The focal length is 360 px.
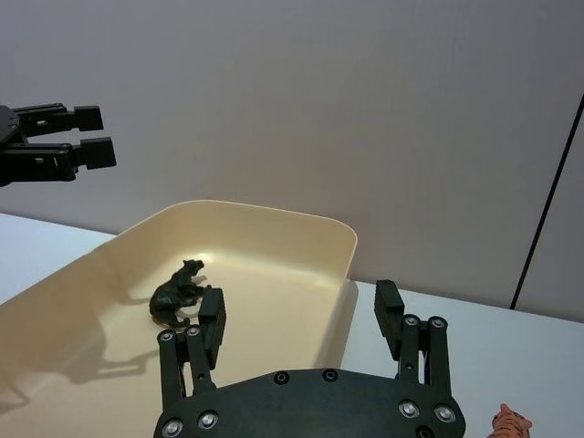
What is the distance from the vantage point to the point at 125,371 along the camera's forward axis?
12.72 inches

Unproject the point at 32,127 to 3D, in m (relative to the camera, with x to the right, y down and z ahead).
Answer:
(-0.194, -0.068, 0.264)

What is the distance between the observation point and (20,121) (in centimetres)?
23.5

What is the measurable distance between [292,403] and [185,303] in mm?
308

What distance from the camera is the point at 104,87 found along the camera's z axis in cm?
44.5

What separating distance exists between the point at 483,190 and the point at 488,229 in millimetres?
49

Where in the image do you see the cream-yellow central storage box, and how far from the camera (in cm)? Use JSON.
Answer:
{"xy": [275, 211], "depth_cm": 44.6}

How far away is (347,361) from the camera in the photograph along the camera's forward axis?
1.124 ft

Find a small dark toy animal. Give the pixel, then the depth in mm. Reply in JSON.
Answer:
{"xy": [179, 295], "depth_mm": 386}

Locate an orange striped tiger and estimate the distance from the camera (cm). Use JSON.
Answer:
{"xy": [506, 423], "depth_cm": 23.8}

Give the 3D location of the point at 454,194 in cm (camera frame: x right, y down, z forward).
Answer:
(17.6, -2.6, 39.0)

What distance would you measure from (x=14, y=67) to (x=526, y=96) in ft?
1.98

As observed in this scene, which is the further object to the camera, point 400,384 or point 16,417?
point 16,417

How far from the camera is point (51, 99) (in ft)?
1.55

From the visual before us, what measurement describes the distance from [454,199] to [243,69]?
27.2 centimetres

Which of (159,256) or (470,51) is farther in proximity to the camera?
(159,256)

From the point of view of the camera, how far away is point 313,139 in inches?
15.94

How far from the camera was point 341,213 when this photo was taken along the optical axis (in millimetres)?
438

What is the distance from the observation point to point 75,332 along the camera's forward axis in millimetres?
341

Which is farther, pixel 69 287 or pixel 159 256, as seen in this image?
pixel 159 256
